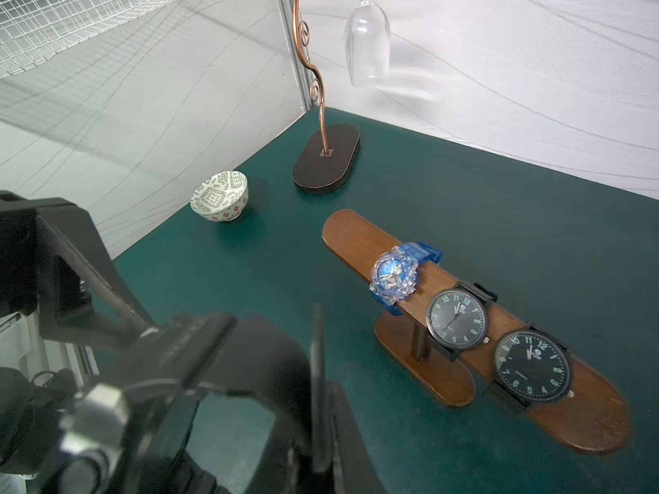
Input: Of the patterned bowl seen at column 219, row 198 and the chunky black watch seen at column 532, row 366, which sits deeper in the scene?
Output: the patterned bowl
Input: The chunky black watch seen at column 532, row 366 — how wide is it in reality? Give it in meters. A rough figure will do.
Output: 0.05 m
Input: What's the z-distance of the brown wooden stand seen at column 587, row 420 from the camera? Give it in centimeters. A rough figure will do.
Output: 16 cm
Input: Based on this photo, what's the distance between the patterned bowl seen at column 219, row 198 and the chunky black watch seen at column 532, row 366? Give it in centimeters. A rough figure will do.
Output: 55 cm
